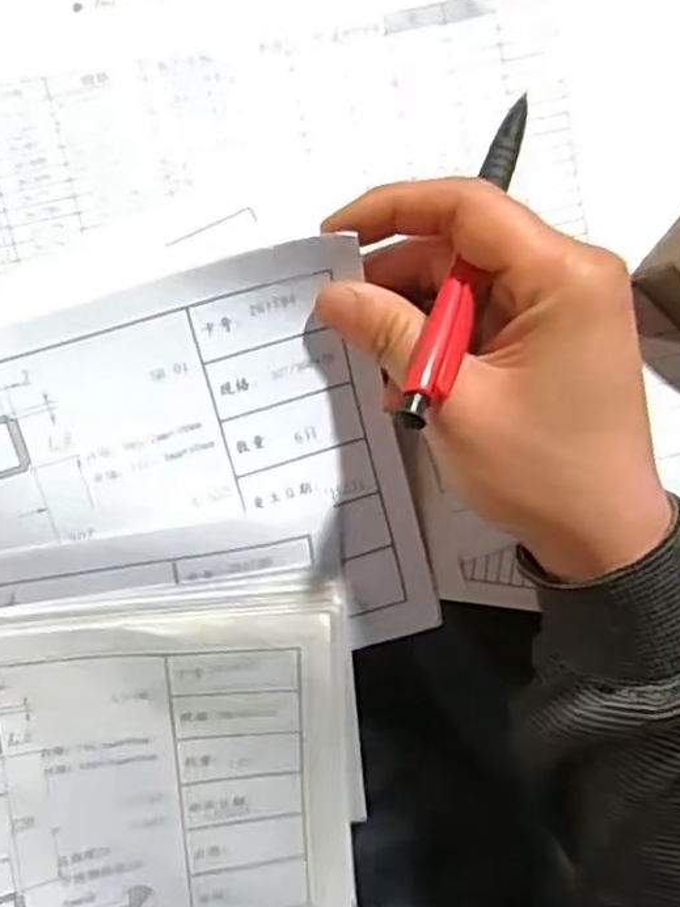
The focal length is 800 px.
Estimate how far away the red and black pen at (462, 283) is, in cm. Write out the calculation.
Edge pixels: (528, 102), (411, 428)
Real size parallel to the image plane ≈ 10.5 cm
Size in pixels = sqrt((528 - 411)^2 + (428 - 102)^2) = 346 px
Distance from the camera = focal length * real size / size in pixels = 800 * 10.5 / 346 = 24.3 cm
